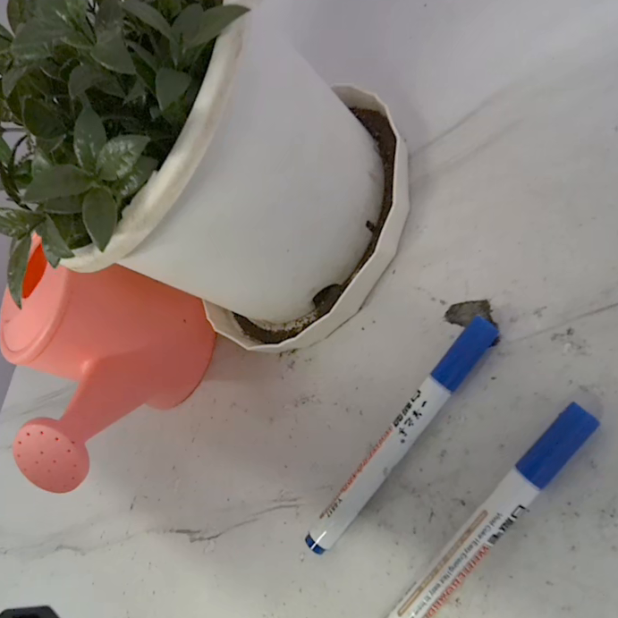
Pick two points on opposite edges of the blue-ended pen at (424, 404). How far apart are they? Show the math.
Physical span ≈ 13.5 cm
Opposite edges: (311, 548), (490, 322)
Span in the image = √((490 - 311)² + (548 - 322)²) = 288 px
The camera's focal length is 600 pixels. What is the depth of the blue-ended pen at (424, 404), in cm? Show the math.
Depth = focal length · physical span / span in the image = 600 · 13.5 / 288 = 28.1 cm
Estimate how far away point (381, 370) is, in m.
0.323
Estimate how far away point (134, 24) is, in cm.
25.3
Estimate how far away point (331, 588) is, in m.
0.311
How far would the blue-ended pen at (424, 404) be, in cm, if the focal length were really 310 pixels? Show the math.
Depth = focal length · physical span / span in the image = 310 · 13.5 / 288 = 14.5 cm
